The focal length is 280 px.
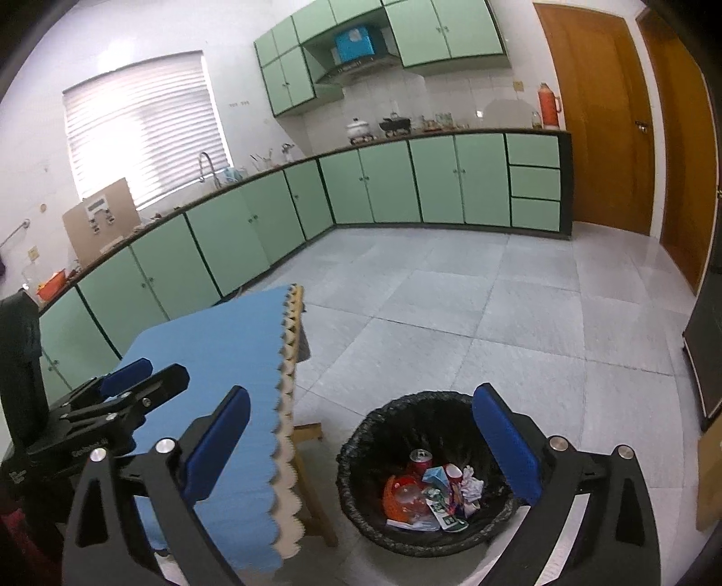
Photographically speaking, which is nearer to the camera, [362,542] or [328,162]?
[362,542]

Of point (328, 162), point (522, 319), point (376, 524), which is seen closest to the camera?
point (376, 524)

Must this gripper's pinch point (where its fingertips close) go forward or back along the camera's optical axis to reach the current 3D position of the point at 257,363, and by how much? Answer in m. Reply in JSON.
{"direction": "forward", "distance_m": 0.282}

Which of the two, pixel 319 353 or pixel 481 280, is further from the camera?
pixel 481 280

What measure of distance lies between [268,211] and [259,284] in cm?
57.8

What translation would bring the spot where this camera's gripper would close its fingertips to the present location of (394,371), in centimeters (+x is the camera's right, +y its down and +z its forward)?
(12.1, 20.2, 88.6)

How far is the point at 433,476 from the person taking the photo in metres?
0.499

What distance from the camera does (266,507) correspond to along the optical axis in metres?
0.226

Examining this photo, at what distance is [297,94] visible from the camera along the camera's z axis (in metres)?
2.028

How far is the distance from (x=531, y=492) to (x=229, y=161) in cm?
277.5

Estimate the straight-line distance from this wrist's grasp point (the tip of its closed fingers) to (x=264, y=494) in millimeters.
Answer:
224

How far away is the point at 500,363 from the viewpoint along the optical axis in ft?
2.972

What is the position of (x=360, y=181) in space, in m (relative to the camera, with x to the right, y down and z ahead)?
(-0.009, -1.075, 2.202)

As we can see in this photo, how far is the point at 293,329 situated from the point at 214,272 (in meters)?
1.525

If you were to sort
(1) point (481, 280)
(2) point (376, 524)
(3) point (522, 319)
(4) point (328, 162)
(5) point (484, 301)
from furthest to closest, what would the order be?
1. (4) point (328, 162)
2. (1) point (481, 280)
3. (5) point (484, 301)
4. (3) point (522, 319)
5. (2) point (376, 524)

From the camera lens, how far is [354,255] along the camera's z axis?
6.620 ft

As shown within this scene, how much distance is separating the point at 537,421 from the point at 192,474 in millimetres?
903

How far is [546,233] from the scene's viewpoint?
1.586m

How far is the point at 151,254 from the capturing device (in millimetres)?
1322

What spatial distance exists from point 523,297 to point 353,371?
0.870m

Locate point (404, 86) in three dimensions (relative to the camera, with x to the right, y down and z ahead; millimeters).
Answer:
(394, -2002, 1899)

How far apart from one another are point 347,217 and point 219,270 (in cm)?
128.8

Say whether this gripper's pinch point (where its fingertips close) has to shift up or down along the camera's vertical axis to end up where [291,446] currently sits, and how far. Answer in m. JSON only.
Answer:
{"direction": "down", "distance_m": 0.135}

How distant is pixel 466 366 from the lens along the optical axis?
0.945m

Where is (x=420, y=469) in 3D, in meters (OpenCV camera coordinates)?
(0.137, 0.375, 0.554)

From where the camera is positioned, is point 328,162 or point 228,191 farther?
point 328,162

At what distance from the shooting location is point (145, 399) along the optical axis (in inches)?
4.43
